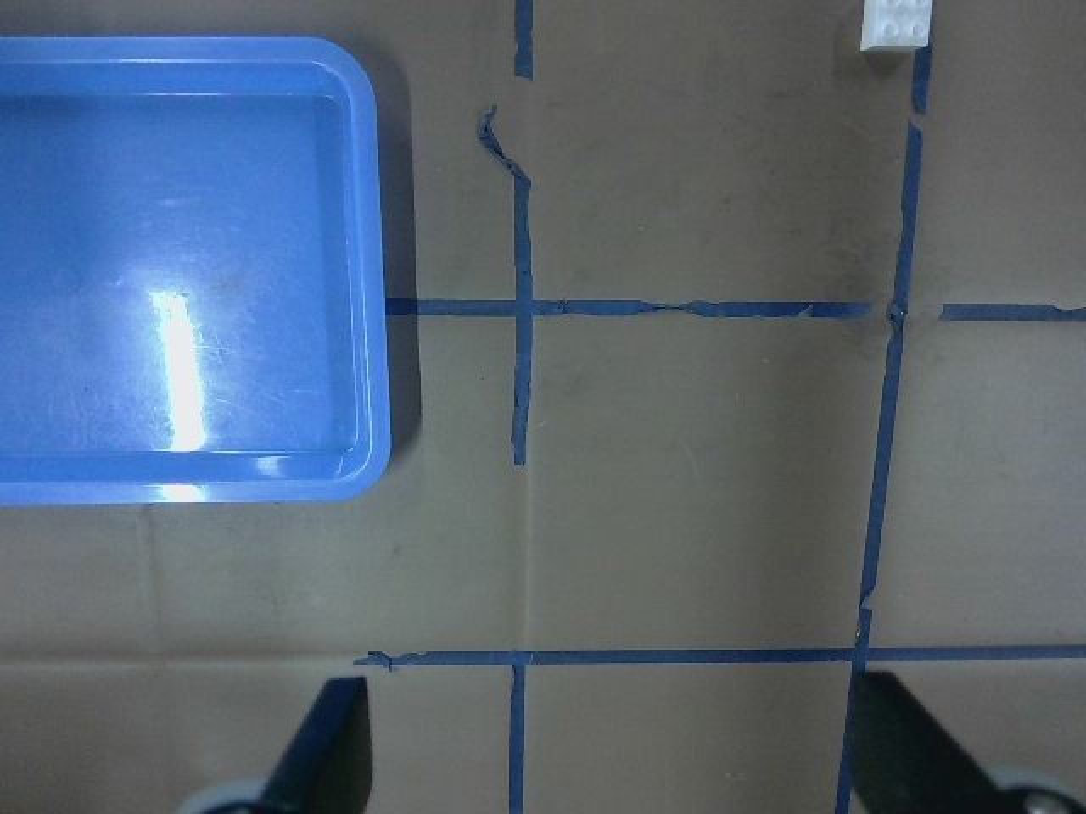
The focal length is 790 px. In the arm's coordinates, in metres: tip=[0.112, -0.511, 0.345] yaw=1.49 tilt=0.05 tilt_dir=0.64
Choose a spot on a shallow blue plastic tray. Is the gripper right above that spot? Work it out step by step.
Shallow blue plastic tray: pixel (194, 289)
Going straight down, the gripper lands at: (547, 415)
Error right in the picture ~ -0.215 m
Error up in the picture ~ 0.085 m
Picture right, in the arm's axes = (cos(yaw), sin(yaw)) = (cos(1.49), sin(1.49)) = (0.081, 0.997)
Picture up, in the arm's axes = (-sin(yaw), cos(yaw)) = (-0.997, 0.081)
Move = error right * picture right + error up * picture up = -0.215 * (0.081, 0.997) + 0.085 * (-0.997, 0.081) = (-0.102, -0.207) m
New position = tip + move = (0.112, -0.511) + (-0.102, -0.207) = (0.010, -0.718) m
Distance to move = sqrt((-0.102)**2 + (-0.207)**2) = 0.231 m
Lined up (within 0.02 m)? 0.231 >= 0.02, so no
